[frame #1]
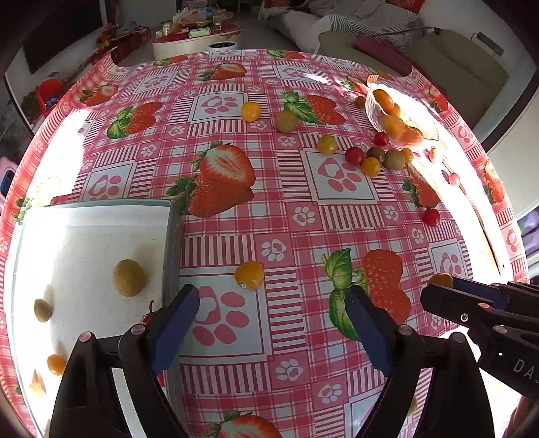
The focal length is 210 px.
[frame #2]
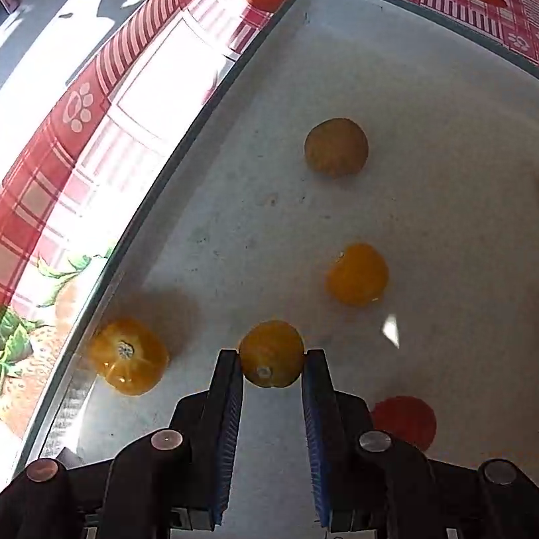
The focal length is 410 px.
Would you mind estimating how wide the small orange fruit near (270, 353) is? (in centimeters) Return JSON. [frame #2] {"answer_cm": 1.9}
